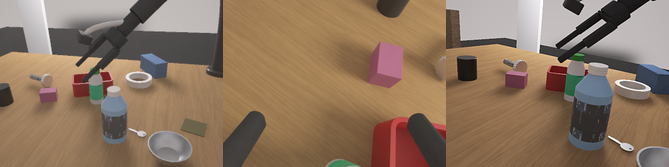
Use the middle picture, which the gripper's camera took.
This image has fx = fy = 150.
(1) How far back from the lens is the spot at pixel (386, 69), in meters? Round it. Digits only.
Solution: 0.21
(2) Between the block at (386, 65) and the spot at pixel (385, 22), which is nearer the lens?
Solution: block at (386, 65)
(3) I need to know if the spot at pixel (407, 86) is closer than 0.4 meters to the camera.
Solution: Yes
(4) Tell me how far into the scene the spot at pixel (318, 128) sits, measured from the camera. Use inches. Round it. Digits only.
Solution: 8
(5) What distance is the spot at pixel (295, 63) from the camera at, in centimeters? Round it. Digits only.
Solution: 23
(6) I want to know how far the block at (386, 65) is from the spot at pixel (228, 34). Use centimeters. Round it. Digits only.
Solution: 24
